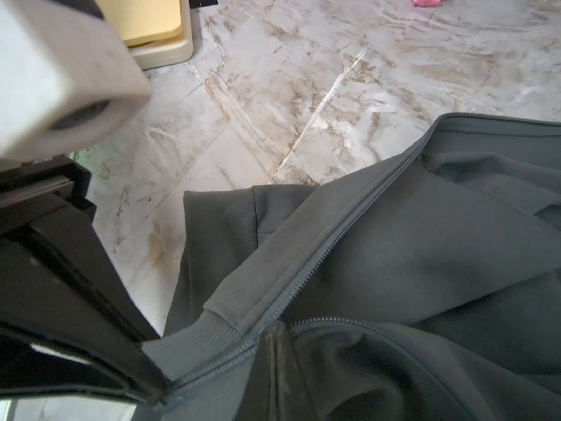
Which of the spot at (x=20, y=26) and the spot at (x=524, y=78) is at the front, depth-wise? the spot at (x=20, y=26)
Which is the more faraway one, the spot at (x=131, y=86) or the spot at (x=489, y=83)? the spot at (x=489, y=83)
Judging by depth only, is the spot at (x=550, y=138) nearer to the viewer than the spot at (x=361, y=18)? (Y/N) Y
